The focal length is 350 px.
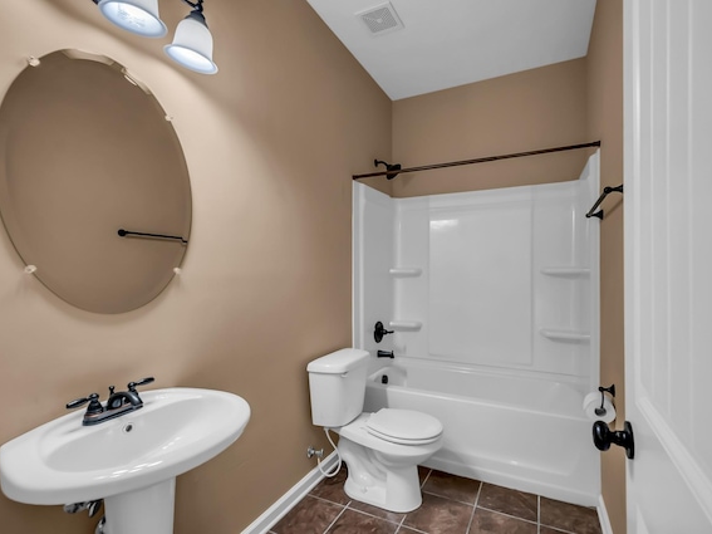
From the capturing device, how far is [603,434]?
71 cm

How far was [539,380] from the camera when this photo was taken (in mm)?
2520

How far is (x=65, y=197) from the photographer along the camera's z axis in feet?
3.52

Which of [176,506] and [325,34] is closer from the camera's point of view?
[176,506]

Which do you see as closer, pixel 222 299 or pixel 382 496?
pixel 222 299

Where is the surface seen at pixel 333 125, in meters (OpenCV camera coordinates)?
(-0.15, -0.95, 2.36)

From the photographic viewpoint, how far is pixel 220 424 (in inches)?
42.0

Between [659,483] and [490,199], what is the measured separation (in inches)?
99.5

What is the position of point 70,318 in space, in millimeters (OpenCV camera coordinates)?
(-840, 153, 1072)

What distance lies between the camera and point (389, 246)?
122 inches

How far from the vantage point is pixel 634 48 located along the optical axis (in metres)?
0.69

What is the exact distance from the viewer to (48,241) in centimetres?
103

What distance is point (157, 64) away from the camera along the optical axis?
4.33ft

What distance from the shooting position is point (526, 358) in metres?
2.64

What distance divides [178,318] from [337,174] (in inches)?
55.9

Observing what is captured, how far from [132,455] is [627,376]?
1341 mm

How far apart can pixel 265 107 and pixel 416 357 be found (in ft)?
7.41

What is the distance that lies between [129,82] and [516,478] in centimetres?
263

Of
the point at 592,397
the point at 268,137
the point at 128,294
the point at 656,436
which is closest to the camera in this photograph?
the point at 656,436

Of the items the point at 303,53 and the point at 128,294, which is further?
the point at 303,53

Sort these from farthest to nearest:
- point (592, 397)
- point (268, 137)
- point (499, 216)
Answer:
1. point (499, 216)
2. point (268, 137)
3. point (592, 397)

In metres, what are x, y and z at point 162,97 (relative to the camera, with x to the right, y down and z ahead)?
(-0.72, -0.63, 1.33)

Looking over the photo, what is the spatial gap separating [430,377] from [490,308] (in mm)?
755
